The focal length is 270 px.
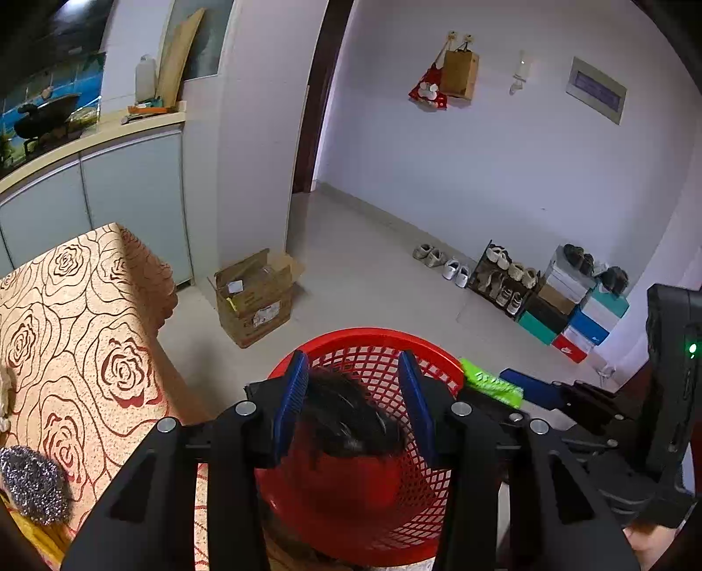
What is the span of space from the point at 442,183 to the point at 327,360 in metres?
1.72

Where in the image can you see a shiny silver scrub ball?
[32,481]

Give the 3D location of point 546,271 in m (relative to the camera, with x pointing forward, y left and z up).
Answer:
(1.403, -1.252, 0.133)

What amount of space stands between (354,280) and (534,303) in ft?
3.54

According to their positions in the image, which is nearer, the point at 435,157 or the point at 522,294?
the point at 522,294

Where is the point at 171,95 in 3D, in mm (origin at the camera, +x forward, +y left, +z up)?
(571, 600, 660)

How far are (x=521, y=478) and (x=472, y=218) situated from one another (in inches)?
71.46

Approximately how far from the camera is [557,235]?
127.3 cm

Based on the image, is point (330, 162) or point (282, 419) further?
point (330, 162)

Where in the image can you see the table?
[88, 330]

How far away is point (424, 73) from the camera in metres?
1.30

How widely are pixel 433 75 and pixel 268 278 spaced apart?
5.132 ft

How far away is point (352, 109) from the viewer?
1.74 m

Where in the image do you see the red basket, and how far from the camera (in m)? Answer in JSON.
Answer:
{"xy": [373, 333], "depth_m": 0.248}

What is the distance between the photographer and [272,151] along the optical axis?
0.76m

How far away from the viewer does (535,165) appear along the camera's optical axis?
119.3cm

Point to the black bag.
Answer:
[351,417]

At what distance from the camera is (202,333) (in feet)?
3.13

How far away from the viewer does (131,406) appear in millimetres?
132

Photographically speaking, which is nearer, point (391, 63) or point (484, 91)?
point (484, 91)

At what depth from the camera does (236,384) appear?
0.84 metres
